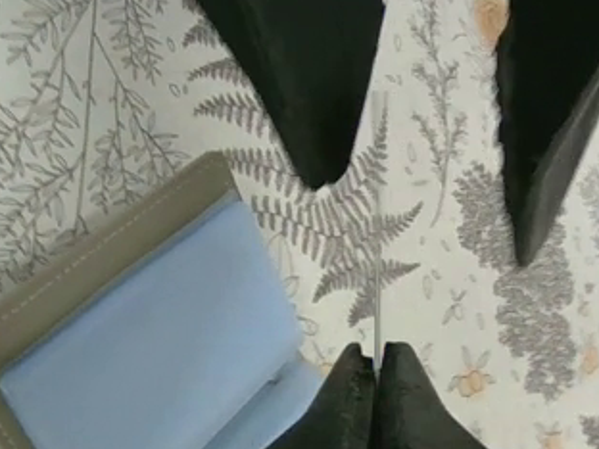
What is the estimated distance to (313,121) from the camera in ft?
0.57

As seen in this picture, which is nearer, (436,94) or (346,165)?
(346,165)

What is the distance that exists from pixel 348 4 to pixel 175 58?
139mm

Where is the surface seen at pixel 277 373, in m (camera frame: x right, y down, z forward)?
(-0.007, 0.050, 0.278)

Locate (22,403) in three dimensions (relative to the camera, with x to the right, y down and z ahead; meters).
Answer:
(-0.068, 0.045, 0.211)

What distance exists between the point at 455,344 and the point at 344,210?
0.08m

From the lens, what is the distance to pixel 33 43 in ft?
0.88

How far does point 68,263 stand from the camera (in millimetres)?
226

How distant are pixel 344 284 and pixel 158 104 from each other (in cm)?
9.7

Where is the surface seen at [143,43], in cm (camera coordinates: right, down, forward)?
(-5.2, -6.1, 29.2)

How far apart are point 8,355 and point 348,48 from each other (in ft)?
0.37

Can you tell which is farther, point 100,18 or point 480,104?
point 480,104

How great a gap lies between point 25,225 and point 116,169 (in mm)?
36

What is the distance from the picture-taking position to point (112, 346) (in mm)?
232

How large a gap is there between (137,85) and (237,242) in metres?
0.07

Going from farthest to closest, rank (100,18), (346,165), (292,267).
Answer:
(292,267), (100,18), (346,165)

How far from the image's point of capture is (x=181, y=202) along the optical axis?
9.94 inches

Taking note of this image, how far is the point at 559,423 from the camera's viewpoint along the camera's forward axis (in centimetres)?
38.7

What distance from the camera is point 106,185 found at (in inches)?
10.66

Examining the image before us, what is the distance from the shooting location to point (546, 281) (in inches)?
15.99

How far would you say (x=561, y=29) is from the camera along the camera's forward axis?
0.11 meters

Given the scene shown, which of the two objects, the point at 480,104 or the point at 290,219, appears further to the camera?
the point at 480,104

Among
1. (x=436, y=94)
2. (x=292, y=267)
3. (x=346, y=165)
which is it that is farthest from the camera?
(x=436, y=94)
